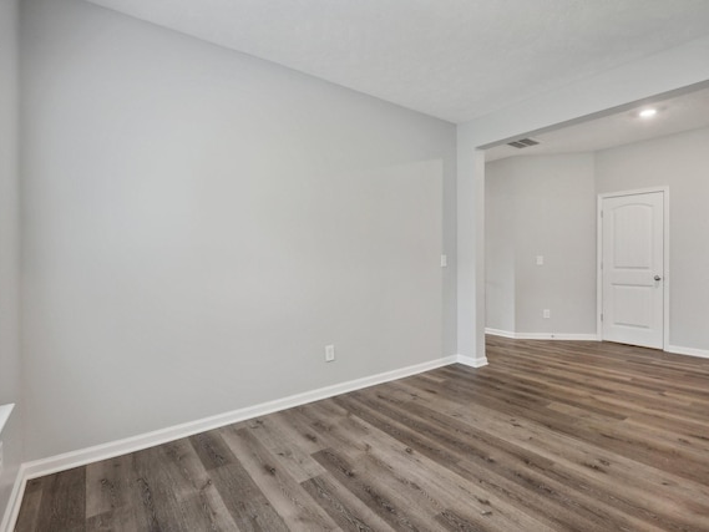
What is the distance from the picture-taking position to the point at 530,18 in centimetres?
233

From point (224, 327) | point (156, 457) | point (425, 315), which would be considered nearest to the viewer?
point (156, 457)

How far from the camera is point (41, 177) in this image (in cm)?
215

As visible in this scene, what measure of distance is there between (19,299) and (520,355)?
15.0ft

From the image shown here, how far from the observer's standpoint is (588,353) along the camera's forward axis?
4.51 meters

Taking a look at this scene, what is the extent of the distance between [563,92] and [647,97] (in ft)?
2.18

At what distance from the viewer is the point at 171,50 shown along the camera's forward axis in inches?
99.8

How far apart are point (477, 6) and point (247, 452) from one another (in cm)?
306

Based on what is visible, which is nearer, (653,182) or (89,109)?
(89,109)

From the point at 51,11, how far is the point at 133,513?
2.70m

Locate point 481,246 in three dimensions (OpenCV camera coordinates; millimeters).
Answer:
(1414, -221, 4095)

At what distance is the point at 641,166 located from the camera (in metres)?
4.73

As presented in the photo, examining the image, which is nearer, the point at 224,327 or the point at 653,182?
the point at 224,327

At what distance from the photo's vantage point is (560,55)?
2735 millimetres

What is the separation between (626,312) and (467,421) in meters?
3.63

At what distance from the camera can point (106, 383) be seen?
2322mm

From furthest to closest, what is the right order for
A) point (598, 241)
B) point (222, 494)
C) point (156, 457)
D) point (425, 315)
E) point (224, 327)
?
1. point (598, 241)
2. point (425, 315)
3. point (224, 327)
4. point (156, 457)
5. point (222, 494)

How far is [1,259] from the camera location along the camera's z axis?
6.18ft

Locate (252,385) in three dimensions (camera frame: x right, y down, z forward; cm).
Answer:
(-76, 90, 285)

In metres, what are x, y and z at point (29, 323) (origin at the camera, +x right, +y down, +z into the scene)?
(-1.77, 0.31, 2.12)

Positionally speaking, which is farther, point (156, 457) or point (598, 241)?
point (598, 241)

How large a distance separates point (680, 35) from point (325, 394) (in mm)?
3693

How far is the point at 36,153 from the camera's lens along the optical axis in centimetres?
214
